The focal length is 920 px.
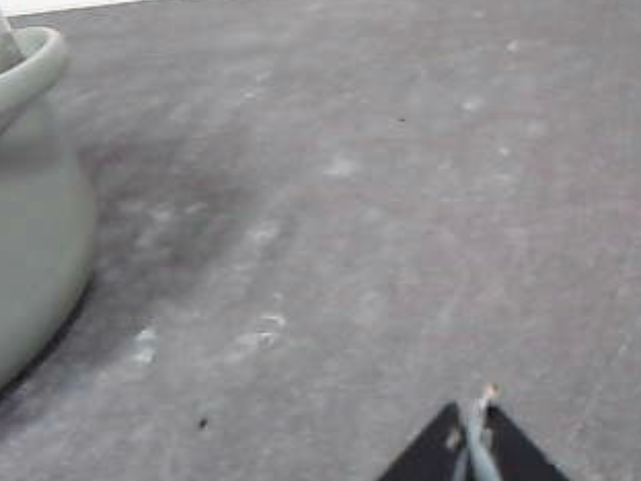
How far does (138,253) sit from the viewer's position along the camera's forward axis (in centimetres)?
45.8

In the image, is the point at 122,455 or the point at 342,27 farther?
the point at 342,27

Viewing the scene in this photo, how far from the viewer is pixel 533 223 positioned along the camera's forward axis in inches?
15.59

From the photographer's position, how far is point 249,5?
0.767 metres

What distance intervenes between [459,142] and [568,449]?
0.227 metres

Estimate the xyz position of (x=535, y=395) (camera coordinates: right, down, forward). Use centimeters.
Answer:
(7.2, 5.3, 30.6)

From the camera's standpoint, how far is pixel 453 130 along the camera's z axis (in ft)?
1.609

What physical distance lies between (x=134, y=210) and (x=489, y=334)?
22.8 cm

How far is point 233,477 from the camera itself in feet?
1.022

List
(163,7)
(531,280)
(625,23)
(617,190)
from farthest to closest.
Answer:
(163,7) → (625,23) → (617,190) → (531,280)

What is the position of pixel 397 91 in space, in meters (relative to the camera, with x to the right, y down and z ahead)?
(0.046, -0.089, 0.554)

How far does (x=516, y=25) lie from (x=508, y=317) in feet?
1.023

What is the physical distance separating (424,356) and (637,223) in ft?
0.373

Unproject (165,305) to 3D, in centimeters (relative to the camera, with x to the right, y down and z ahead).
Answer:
(-6.5, 2.8, 41.2)

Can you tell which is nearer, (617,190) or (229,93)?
(617,190)

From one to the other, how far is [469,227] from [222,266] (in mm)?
113

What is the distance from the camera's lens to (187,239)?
0.458 metres

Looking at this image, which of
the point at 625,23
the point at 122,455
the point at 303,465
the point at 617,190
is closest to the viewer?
the point at 303,465

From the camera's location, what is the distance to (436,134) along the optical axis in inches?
19.39

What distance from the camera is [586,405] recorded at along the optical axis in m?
0.295

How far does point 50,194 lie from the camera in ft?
1.233

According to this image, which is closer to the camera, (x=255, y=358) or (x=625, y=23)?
(x=255, y=358)

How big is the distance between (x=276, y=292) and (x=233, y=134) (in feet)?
0.581
